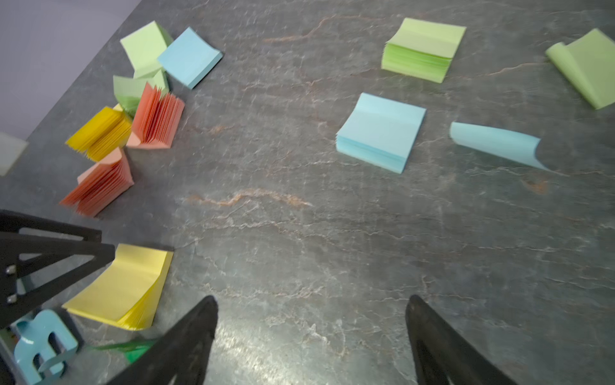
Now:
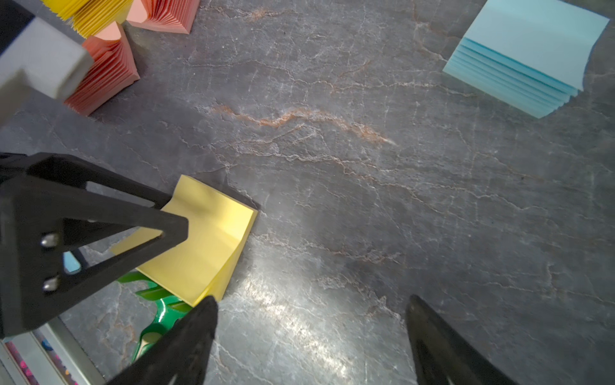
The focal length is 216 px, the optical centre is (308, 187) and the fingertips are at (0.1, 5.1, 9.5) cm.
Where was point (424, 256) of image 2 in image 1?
[339, 286]
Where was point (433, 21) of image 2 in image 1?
[329, 120]
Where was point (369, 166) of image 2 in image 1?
[296, 224]
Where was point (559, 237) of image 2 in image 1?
[426, 255]
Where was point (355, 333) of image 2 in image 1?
[295, 360]
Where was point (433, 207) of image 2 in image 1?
[341, 247]
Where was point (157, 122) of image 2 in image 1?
[145, 214]
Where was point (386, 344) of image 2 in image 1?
[319, 365]
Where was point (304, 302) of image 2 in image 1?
[255, 341]
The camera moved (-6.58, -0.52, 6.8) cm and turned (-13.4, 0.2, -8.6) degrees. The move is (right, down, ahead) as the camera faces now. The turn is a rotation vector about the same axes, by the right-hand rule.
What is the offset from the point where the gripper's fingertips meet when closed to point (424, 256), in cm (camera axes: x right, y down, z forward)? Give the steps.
In image 1: (339, 286)
Lens distortion: small
Without the rotation = (339, 286) rotated by (13.4, -0.2, 8.6) degrees = (326, 233)
Disparity in x = 326 - 424 = -98 px
Pixels from centre = 326 - 308 = 18 px
Depth = (focal length · move right - pixels from centre · move ahead) / disparity = (216 · (-6.58) - 18 · 6.8) / (-98) = (-1421.28 - 122.4) / (-98) = -1543.68 / (-98) = 15.8 cm
Right of the camera ≈ 8.5 cm
Down from the camera ≈ 4.7 cm
From the fingertips = (right, down, depth) - fingertips = (8.5, 4.7, 15.8) - (0.1, 5.1, 9.5) = (8.4, -0.4, 6.3) cm
Between the fingers? no
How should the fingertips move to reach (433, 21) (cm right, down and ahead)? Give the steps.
In image 1: (329, 120)
Lens distortion: small
Without the rotation = (329, 120) rotated by (13.4, -0.2, 8.6) degrees = (345, 64)
Disparity in x = 345 - 433 = -88 px
Pixels from centre = 345 - 308 = 37 px
Depth = (focal length · move right - pixels from centre · move ahead) / disparity = (216 · (-6.58) - 37 · 6.8) / (-88) = (-1421.28 - 251.6) / (-88) = -1672.88 / (-88) = 19.0 cm
Right of the camera ≈ 11.0 cm
Down from the camera ≈ -13.6 cm
From the fingertips = (right, down, depth) - fingertips = (11.0, -13.6, 19.0) - (0.1, 5.1, 9.5) = (10.9, -18.7, 9.5) cm
Between the fingers? no
